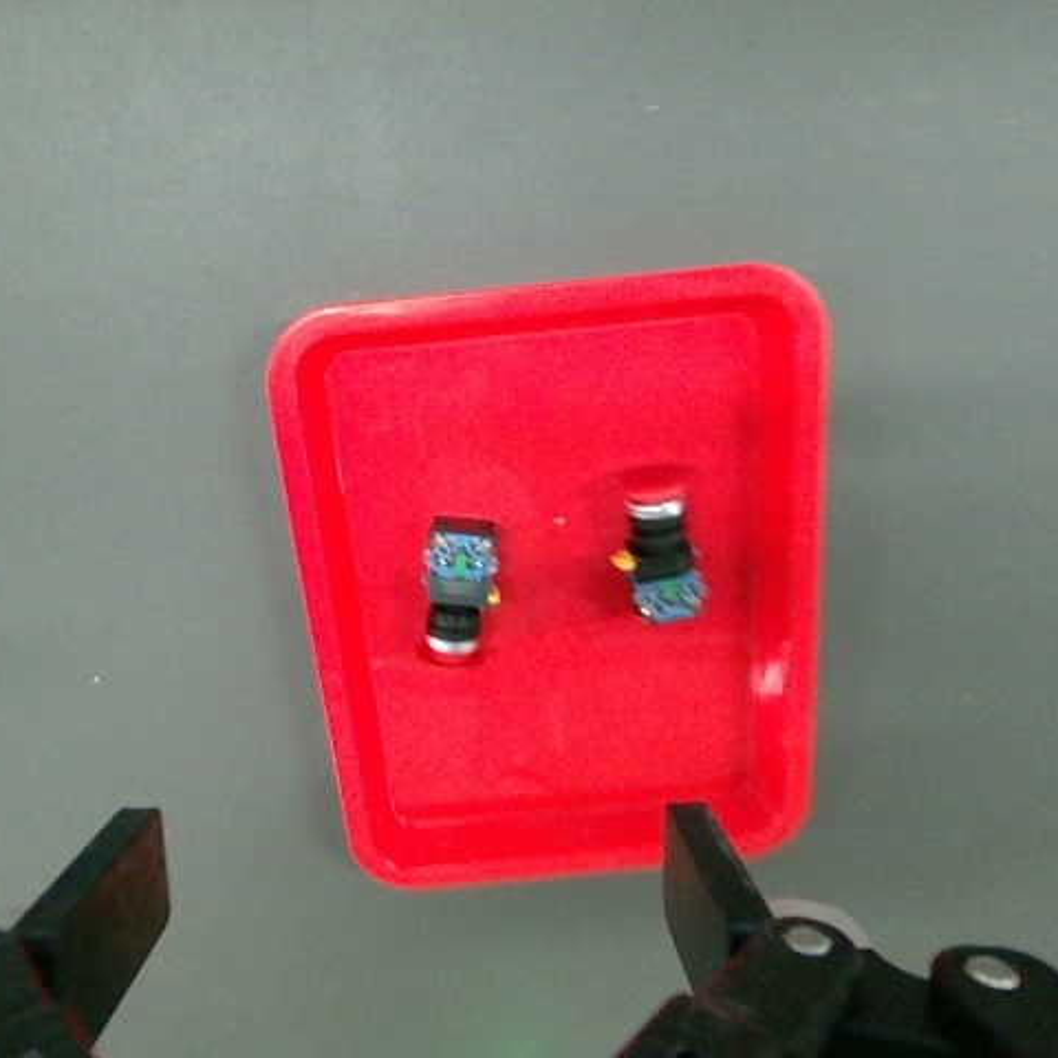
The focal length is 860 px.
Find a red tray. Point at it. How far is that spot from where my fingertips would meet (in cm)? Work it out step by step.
Where the fingertips would meet: pixel (418, 861), depth ≈ 16.4 cm
Red tray: pixel (521, 406), depth ≈ 43.7 cm
Forward = object depth − fingertip depth = 43.7 − 16.4 = 27.3 cm
Right of the fingertips ≈ 3.6 cm
Down from the fingertips ≈ -13.0 cm
Distance = √(forward² + right² + down²) = √(27.3² + 3.6² + (-13.0)²) = 30.5 cm
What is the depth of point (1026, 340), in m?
0.431
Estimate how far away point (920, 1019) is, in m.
0.098
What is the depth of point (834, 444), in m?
0.448
